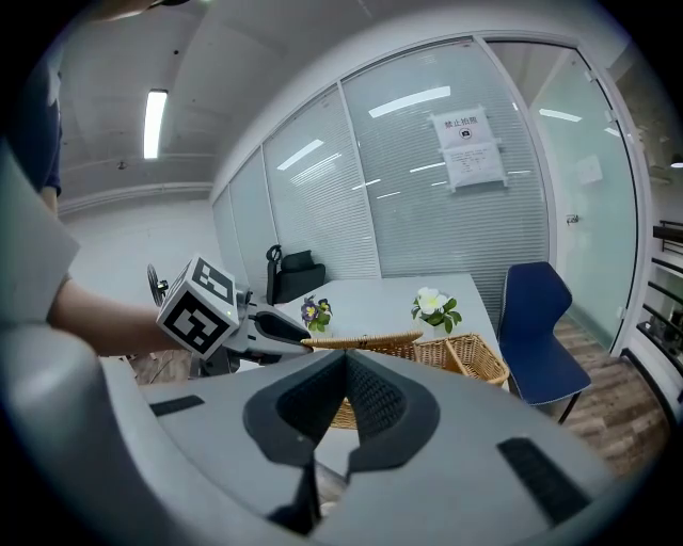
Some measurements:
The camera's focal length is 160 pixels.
Measured from the camera, is the spot at pixel column 264, row 185 farther than the spot at pixel column 304, row 220?
Options: No | Yes
=> Yes
The spot at pixel column 369, row 266: more than 100 inches from the lens or not?
Options: No | Yes
=> No
Distance of the spot at pixel column 310, row 165 from the lens?
Options: 91 inches | 48 inches | 25 inches | 13 inches
=> 48 inches
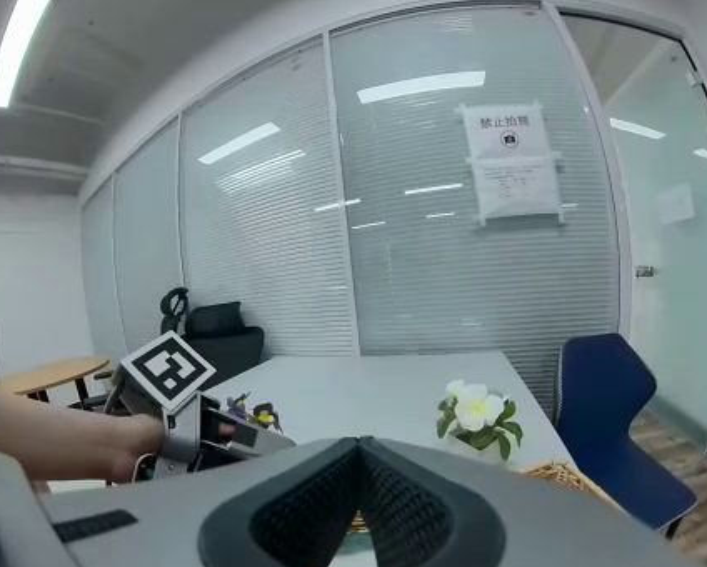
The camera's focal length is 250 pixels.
Measured from the camera, is the spot at pixel column 526, row 240 farther than the spot at pixel column 262, row 227?
Options: Yes | No
=> No
The spot at pixel column 489, row 267: more than 16 inches from the lens or not?
Options: No | Yes
=> Yes
Distance of the spot at pixel column 429, row 316 from the lens?
Options: 37 inches | 82 inches
=> 37 inches
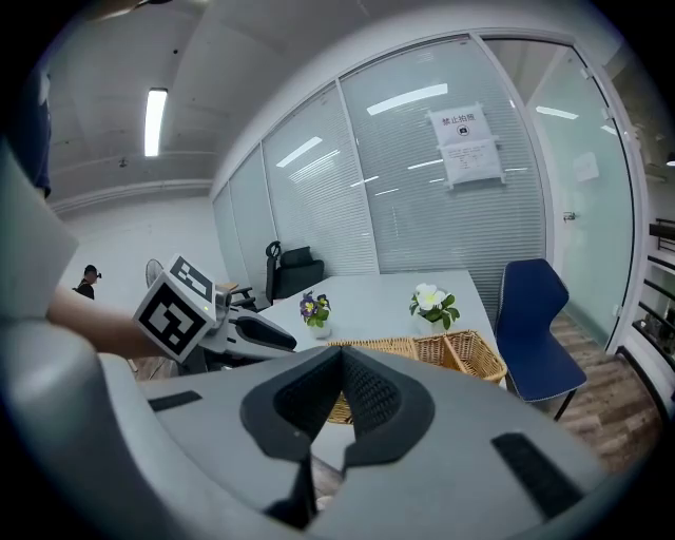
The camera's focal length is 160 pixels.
Measured from the camera, is the spot at pixel column 471, row 316 farther than the spot at pixel column 283, row 155?
Options: No | Yes
=> No
The spot at pixel column 237, row 281: more than 62 inches from the lens or not?
Options: Yes | No
=> Yes
Distance of the spot at pixel column 206, row 186 from the lens?
Options: 67 inches | 103 inches
=> 103 inches
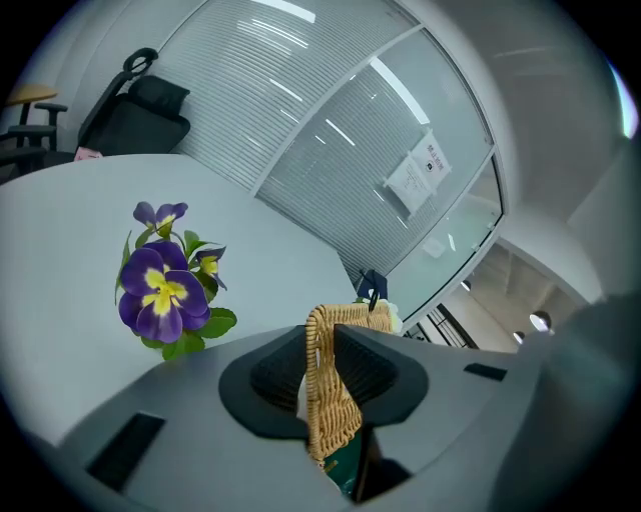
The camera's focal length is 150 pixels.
Measured from the camera, is the spot at pixel column 458, row 238 farther than the spot at pixel column 338, row 227?
Options: Yes | No
=> Yes
The spot at pixel column 393, row 132: more than 11 inches from the lens or not?
Options: No | Yes
=> Yes
Distance of the spot at pixel column 216, row 226 from the lens?
Options: 8 inches | 14 inches
=> 14 inches
